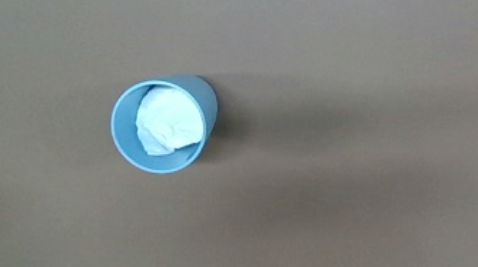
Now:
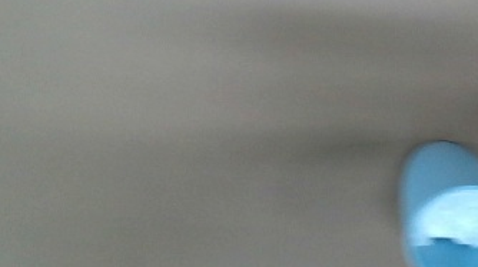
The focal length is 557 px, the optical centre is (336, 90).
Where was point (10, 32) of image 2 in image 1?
[301, 52]
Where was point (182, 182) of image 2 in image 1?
[438, 155]
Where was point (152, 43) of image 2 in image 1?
[411, 44]
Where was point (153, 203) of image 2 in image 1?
[416, 177]
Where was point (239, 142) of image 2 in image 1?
out of view
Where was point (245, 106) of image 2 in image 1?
out of view
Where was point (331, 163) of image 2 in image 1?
out of view
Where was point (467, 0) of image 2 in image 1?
out of view
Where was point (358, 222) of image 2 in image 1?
out of view
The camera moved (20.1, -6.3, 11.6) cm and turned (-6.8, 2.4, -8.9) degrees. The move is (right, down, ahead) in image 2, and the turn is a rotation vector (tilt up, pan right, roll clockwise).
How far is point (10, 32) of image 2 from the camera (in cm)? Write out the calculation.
Match in image 1: (301, 52)
Lens distortion: small
With the camera's turn undone = (301, 52) rotated by (6.8, -2.4, 8.9) degrees = (288, -22)
Disparity in x = 288 − 10 = 278 px
Pixels from centre = 288 − 336 = -48 px
Depth = (focal length × move right − pixels from centre × move ahead) ÷ disparity = (557 × 20.1 − (-48) × 11.6) ÷ 278 = (11195.7 − (-556.8)) ÷ 278 = 11752.5 ÷ 278 = 42.3 cm
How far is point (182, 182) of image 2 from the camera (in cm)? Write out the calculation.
Match in image 1: (438, 155)
Lens distortion: small
With the camera's turn undone = (438, 155) rotated by (6.8, -2.4, 8.9) degrees = (407, 102)
Disparity in x = 407 − 182 = 225 px
Pixels from centre = 407 − 336 = 71 px
Depth = (focal length × move right − pixels from centre × move ahead) ÷ disparity = (557 × 20.1 − 71 × 11.6) ÷ 225 = (11195.7 − 823.6) ÷ 225 = 10372.1 ÷ 225 = 46.1 cm
